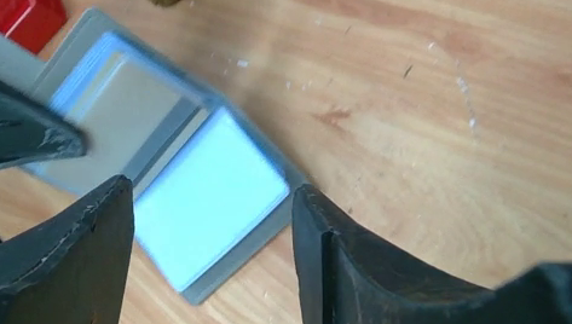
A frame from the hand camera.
[request] Camera-wise, the point at <159, 213> or the point at <480, 271>, which is closer?
[reply] the point at <480, 271>
[request] I want to know how far the point at <80, 62> is from the camera. In cm, please.
[reply] 24.3 centimetres
[request] Please compute the straight-line distance between the point at <480, 271> and the point at <398, 47>. In cm, please.
[reply] 11.8 centimetres
[request] Q: distance between the point at <423, 267> and the point at <159, 213> in cm?
[reply] 22.8 centimetres
[request] Distance from camera: which is greater, the point at <423, 267> or the point at <308, 98>?
[reply] the point at <308, 98>
[request] What's the camera's distance to the point at <408, 183> in cm?
[reply] 26.4 centimetres
[request] distance from camera to the point at <398, 47> in cm?
[reply] 27.9 centimetres
[request] Distance, the point at <80, 62> to the point at <408, 183> in cm?
[reply] 17.2 centimetres
